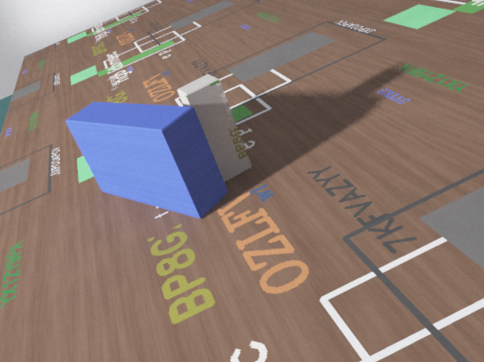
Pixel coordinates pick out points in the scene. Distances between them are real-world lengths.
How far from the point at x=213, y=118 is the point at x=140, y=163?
51 mm
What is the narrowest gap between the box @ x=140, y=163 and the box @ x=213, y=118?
6 mm
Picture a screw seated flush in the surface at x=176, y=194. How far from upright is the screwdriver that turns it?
90 deg
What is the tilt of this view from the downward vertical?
60 deg
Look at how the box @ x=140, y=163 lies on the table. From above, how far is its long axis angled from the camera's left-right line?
39 deg
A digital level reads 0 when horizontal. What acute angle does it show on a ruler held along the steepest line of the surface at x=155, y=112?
0 deg
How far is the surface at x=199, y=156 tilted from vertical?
0 deg
